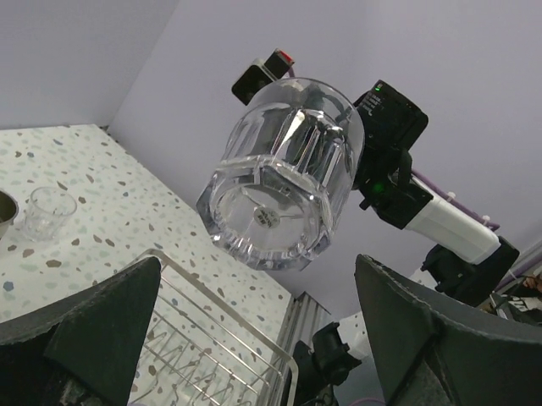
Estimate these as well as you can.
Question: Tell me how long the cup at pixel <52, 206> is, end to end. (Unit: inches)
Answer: 3.9 inches

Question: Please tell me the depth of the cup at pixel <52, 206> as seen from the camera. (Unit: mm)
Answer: 507 millimetres

